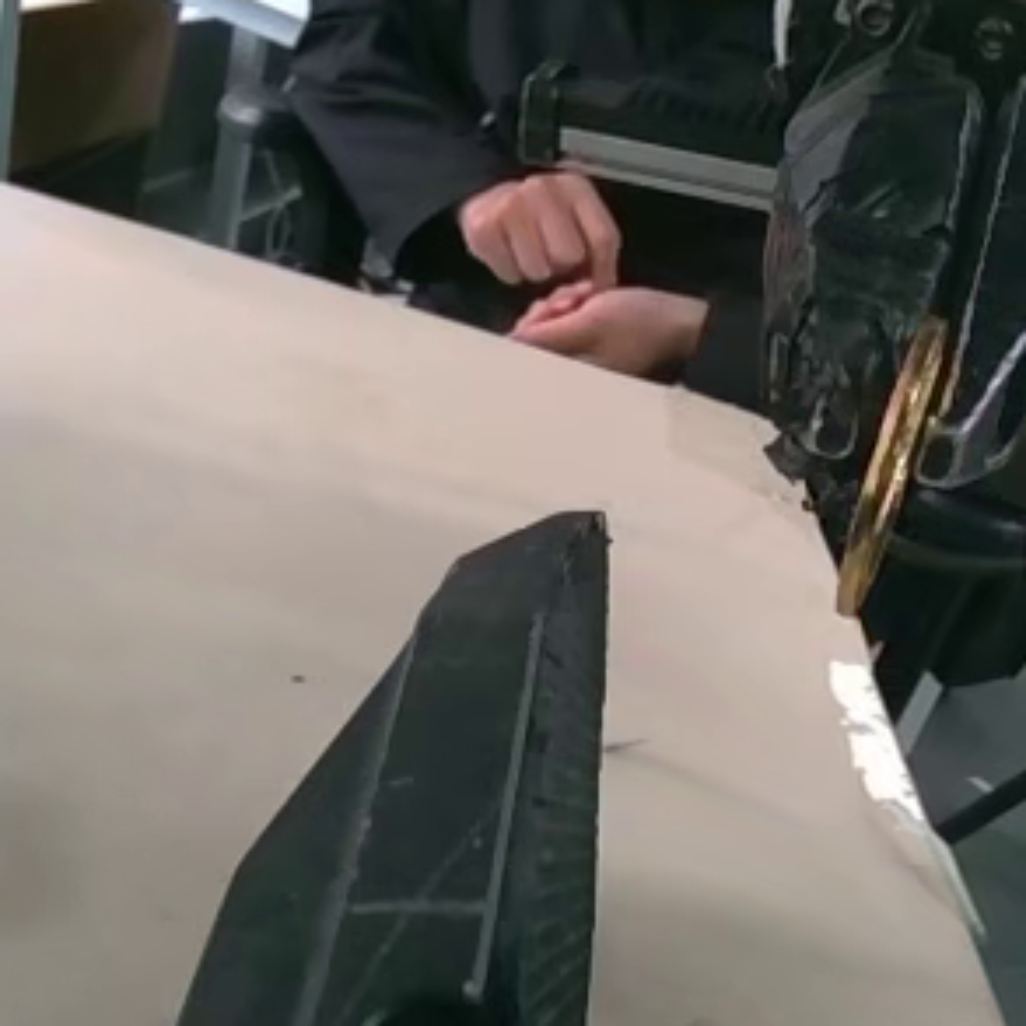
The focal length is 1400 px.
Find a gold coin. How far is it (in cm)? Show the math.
Location: (915, 400)
Endpoints: (841, 609), (944, 322)
Size in pixels = sqrt((944 - 841)^2 + (609 - 322)^2) = 305 px
Actual size ≈ 2.4 cm
Distance from the camera = focal length * actual size / size in pixels = 1400 * 2.4 / 305 = 11.0 cm
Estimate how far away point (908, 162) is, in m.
0.127
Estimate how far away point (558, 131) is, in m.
0.202
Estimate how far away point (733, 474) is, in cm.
63.9
